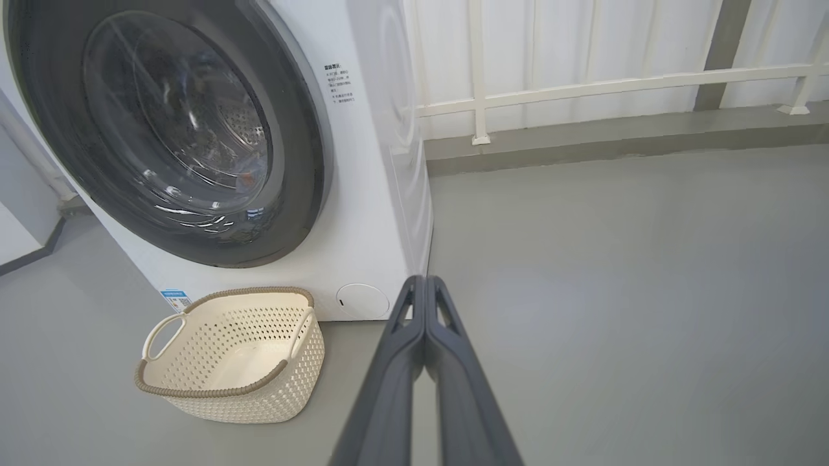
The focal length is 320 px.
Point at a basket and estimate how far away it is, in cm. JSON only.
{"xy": [234, 367], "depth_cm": 64.4}
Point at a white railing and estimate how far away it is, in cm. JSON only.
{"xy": [721, 75], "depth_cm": 103.5}
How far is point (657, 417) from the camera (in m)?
0.426
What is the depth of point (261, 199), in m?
0.496
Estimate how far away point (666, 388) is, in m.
0.456
